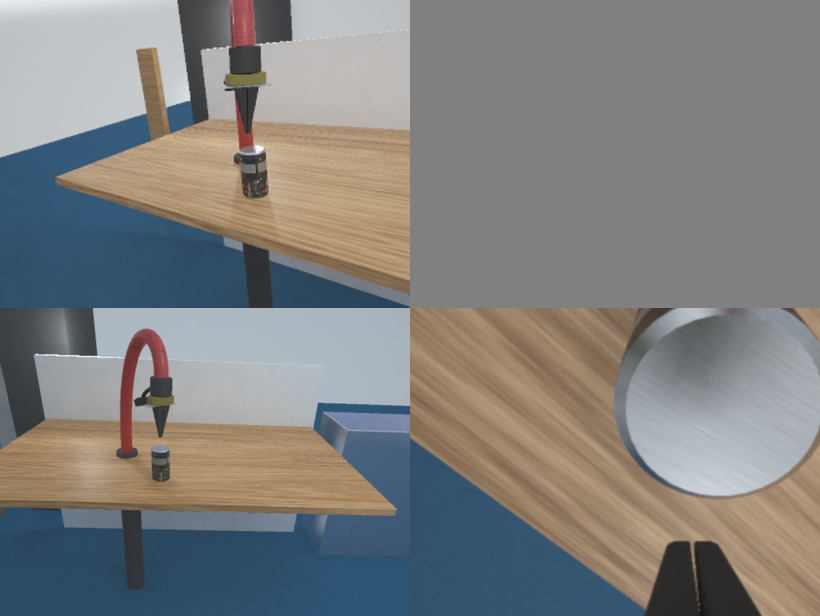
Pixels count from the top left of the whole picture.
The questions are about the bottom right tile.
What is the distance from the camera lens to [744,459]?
0.160 meters

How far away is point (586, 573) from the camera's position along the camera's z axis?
4.400ft

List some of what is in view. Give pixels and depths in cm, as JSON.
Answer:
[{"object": "can", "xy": [721, 378], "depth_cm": 14.8}]

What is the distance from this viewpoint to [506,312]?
0.271 meters

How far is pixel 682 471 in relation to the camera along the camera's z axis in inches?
6.46

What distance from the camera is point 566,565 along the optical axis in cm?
133.3

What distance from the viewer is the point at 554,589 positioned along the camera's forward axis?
54.33 inches

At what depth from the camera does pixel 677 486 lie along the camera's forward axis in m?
0.167

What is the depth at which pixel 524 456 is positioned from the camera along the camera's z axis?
31.2 centimetres
